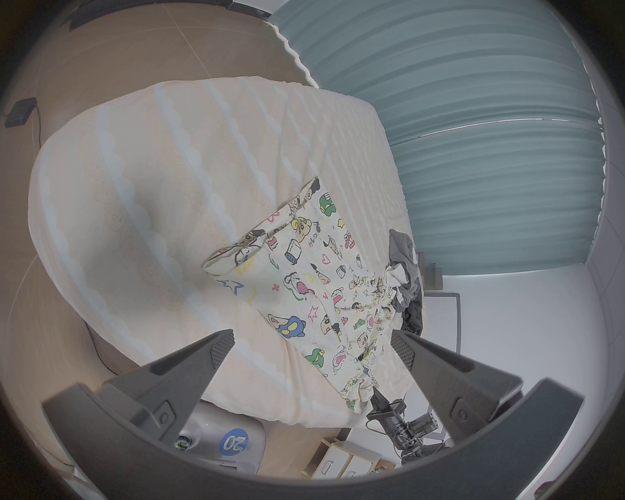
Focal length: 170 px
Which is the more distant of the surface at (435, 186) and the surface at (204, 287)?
The surface at (435, 186)

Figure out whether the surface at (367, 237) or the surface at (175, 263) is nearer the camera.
The surface at (175, 263)

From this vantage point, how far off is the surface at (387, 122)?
About 107.6 cm

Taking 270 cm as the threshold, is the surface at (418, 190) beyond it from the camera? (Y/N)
N

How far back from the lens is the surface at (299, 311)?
About 20.7 cm

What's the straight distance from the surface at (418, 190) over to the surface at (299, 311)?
About 161.0 cm

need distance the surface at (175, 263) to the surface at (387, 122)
About 157.8 cm

